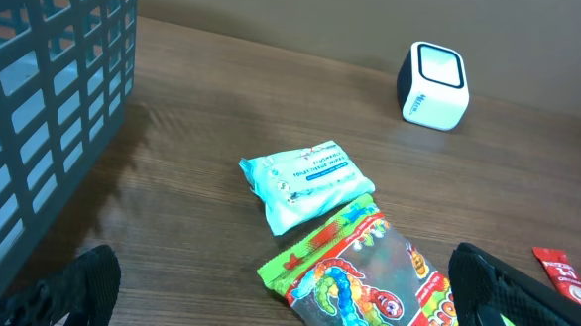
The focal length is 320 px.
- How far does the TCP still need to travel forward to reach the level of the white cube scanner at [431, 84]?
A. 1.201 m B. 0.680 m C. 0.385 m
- C
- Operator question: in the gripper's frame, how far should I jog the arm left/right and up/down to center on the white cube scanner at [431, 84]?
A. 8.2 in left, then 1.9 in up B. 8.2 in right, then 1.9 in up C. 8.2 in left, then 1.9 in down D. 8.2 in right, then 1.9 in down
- D
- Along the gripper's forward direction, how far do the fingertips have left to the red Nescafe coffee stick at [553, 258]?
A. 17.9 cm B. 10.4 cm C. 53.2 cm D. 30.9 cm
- A
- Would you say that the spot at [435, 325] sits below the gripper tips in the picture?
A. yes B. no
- A
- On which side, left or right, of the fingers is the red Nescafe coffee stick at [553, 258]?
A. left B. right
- B
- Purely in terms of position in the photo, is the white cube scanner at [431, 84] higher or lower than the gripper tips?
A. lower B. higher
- B
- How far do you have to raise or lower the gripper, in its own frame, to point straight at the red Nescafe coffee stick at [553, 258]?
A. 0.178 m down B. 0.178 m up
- A
